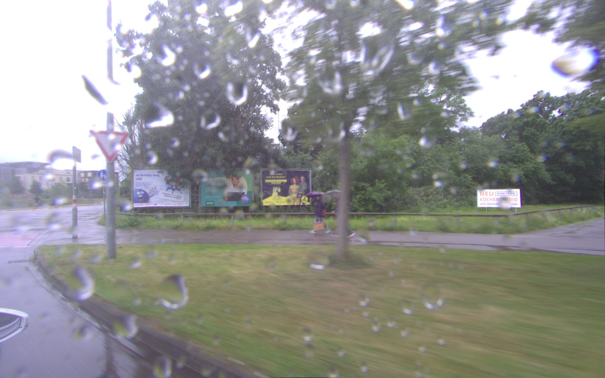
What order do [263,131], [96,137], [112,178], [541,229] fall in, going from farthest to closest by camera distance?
[263,131]
[112,178]
[541,229]
[96,137]

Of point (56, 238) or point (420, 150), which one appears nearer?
point (56, 238)

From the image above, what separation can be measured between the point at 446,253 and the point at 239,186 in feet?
54.4

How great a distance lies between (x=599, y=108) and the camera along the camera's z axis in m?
40.3

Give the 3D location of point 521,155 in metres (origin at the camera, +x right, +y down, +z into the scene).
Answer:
(25.59, -4.41, 36.13)

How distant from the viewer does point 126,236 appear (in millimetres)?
12516

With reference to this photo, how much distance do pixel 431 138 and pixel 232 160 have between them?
81.3 feet

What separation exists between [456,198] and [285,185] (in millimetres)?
17149

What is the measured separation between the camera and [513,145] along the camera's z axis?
122 ft

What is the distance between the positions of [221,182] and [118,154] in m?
14.7

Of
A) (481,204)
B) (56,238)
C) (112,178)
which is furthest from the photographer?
(481,204)

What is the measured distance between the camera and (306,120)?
594cm

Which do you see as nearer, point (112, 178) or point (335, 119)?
point (335, 119)

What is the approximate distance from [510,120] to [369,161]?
1103 inches

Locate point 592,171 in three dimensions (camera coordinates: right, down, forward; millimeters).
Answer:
(40418, -3111, 43201)

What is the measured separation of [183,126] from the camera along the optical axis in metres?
17.4

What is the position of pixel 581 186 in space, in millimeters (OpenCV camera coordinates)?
(43482, -1170, 48230)

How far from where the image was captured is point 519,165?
36.5 m

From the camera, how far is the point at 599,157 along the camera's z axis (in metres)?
42.2

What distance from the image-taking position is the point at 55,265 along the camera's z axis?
21.5ft

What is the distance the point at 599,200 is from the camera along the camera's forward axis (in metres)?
51.4

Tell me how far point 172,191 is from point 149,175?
1.82 meters
